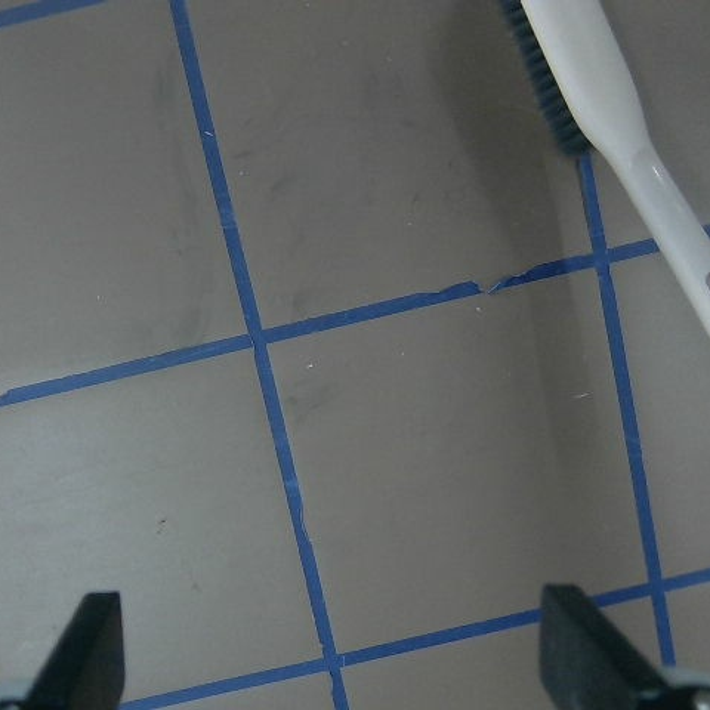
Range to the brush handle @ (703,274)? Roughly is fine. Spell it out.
Three hundred eighty-five millimetres
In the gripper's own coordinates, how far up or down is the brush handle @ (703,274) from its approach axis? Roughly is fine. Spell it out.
Up eighty-three millimetres
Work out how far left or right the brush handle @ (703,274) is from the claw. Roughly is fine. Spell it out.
Right two hundred twenty-eight millimetres
